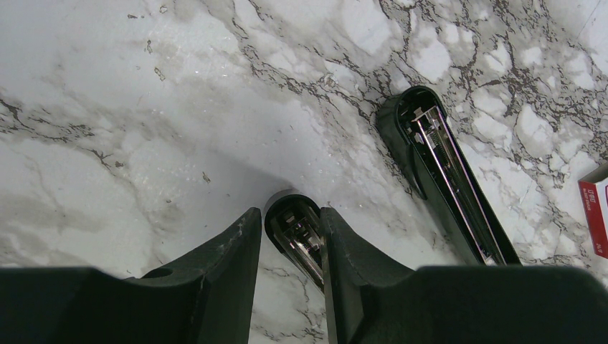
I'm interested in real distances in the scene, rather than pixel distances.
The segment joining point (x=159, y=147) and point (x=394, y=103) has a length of 11.7 cm.
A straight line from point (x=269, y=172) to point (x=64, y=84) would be 10.1 cm long.
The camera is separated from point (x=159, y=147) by 15.2 cm.
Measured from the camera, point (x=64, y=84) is 13.8 cm away.
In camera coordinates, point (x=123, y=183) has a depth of 15.2 cm.
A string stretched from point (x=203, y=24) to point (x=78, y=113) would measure 7.1 cm.
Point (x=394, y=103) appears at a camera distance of 14.9 cm.
